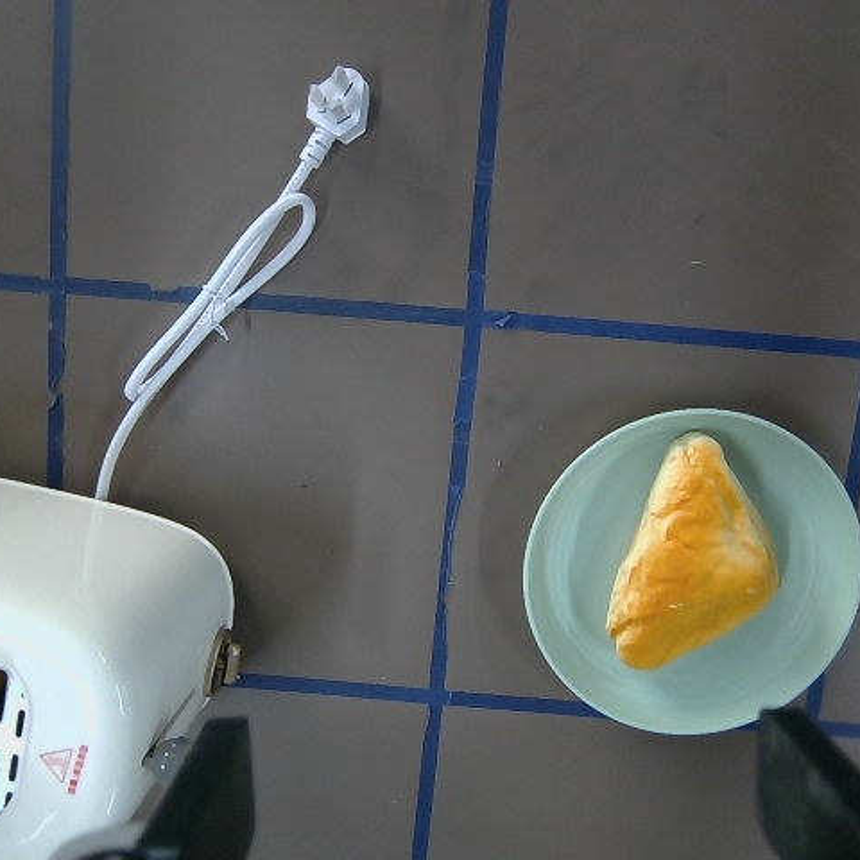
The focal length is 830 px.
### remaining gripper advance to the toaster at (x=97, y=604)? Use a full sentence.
In the gripper's forward direction, the gap from the tips to the toaster at (x=97, y=604) measures 217 millimeters.

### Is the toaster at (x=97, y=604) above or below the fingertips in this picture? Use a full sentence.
The toaster at (x=97, y=604) appears above the fingertips in the picture.

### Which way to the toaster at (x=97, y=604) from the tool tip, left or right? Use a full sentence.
To grasp the toaster at (x=97, y=604), the jaws have to slide left.

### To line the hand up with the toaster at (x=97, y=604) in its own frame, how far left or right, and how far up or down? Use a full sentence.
To center the toaster at (x=97, y=604) on the tool axis, the gripper moves 168 millimeters to the left and 47 millimeters down.

